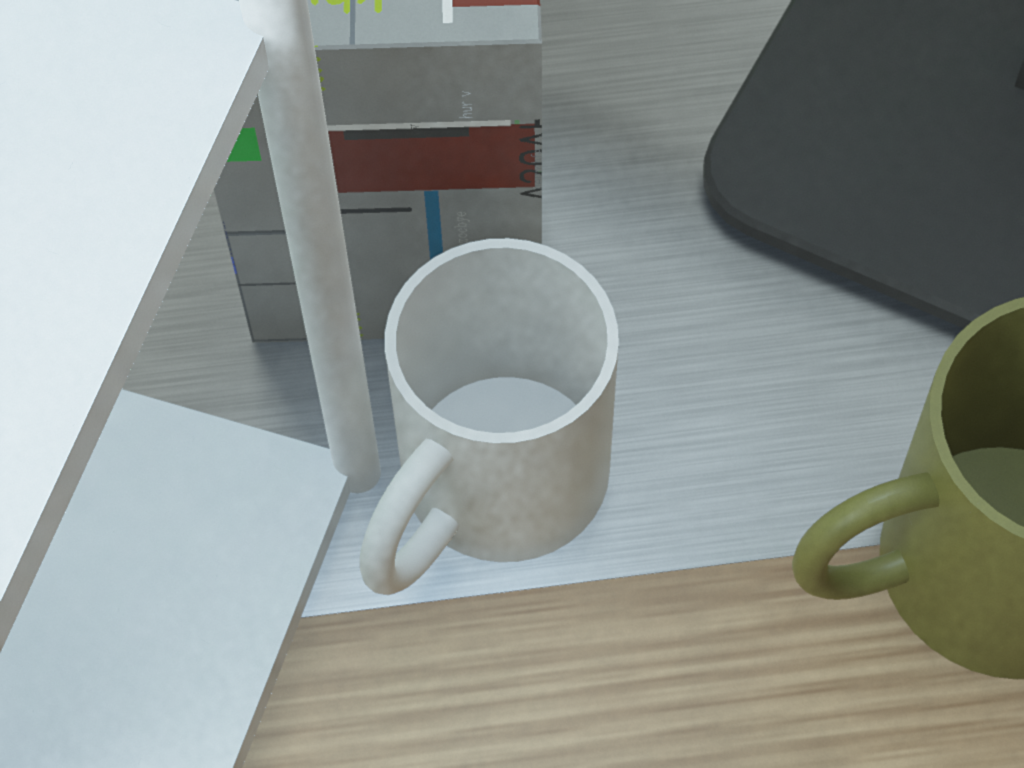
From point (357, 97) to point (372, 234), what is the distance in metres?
0.069

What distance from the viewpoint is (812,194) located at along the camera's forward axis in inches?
27.20

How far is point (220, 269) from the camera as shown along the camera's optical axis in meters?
0.692

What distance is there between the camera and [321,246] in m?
0.525

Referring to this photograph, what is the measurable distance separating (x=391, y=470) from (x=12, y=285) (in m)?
0.249

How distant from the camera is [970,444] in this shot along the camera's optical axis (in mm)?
648

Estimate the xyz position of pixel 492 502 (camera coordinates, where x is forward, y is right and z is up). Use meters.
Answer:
(0.603, -0.006, -0.034)

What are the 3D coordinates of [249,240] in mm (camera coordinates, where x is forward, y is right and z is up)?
(623, -78, 43)

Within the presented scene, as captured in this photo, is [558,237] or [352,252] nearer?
[352,252]

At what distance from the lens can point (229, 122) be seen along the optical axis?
44.3 cm

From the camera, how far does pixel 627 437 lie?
66.1cm

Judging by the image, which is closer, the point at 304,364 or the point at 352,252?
the point at 352,252

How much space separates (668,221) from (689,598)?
135mm

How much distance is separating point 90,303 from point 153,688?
0.221 meters

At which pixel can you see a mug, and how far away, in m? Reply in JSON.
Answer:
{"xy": [948, 528], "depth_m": 0.567}

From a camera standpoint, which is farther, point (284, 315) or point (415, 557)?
point (284, 315)

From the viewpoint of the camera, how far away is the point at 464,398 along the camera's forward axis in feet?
2.178

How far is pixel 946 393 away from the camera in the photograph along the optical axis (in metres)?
0.594
